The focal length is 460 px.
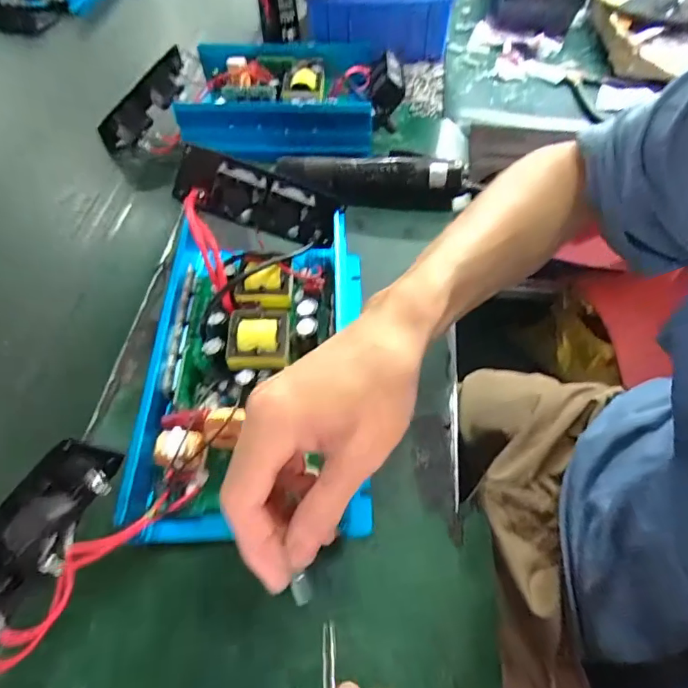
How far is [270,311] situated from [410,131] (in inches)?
13.57

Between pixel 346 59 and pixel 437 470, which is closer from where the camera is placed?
pixel 437 470

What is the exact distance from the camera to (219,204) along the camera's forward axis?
1.327 feet

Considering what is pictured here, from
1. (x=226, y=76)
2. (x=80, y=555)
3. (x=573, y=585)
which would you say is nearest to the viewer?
(x=80, y=555)

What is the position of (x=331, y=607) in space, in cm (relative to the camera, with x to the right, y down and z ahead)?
(-0.8, 16.9, 28.7)

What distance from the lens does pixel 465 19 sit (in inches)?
28.68

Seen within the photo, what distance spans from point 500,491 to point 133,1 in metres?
1.032

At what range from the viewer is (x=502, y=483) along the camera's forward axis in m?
0.448

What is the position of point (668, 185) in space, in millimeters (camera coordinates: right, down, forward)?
(203, -98, 285)

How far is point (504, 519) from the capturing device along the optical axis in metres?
0.439

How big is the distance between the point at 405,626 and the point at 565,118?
0.602 m

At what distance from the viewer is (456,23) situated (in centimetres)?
72.0

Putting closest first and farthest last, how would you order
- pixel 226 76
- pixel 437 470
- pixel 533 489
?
1. pixel 437 470
2. pixel 533 489
3. pixel 226 76

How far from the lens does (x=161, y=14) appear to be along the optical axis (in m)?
0.943

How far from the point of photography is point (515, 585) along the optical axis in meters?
0.416

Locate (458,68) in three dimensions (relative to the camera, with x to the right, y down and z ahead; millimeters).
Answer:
(158, -376, 644)

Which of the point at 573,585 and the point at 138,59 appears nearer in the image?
the point at 573,585

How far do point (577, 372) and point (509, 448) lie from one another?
0.780m

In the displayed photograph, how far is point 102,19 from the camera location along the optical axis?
0.852 meters

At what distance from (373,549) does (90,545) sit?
0.172 meters

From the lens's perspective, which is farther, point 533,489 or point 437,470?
point 533,489

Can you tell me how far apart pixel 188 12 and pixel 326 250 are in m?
0.815

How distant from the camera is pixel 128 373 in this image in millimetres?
395
